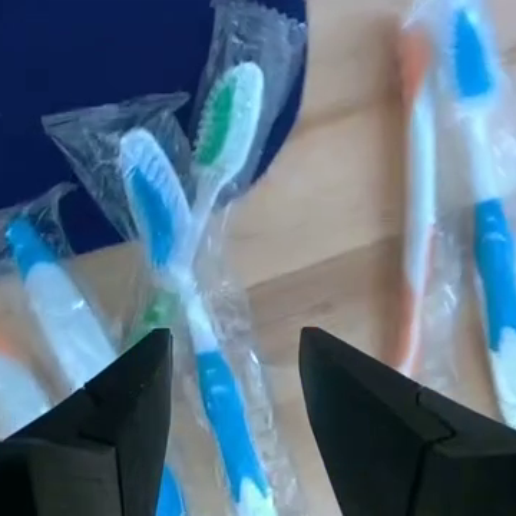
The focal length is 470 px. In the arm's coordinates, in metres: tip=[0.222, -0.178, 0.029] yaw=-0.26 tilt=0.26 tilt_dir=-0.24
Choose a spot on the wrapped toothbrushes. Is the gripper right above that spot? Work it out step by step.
Wrapped toothbrushes: at (201, 330)
Where the gripper would land: (207, 307)
Offset right in the image ~ -0.003 m
Offset up in the image ~ -0.006 m
Image right, in the arm's axes = (cos(yaw), sin(yaw)) = (cos(-0.26), sin(-0.26)) = (0.966, -0.257)
Image up, in the arm's axes = (-sin(yaw), cos(yaw)) = (0.257, 0.966)
Move = offset right * image right + offset up * image up = -0.003 * (0.966, -0.257) + (-0.006) * (0.257, 0.966) = (-0.004, -0.005) m
Goal = tip + move = (0.222, -0.178) + (-0.004, -0.005) = (0.218, -0.183) m
Length of the move = sqrt((-0.004)**2 + (-0.005)**2) = 0.006 m
Lined up (within 0.02 m)? 0.006 < 0.02, so yes
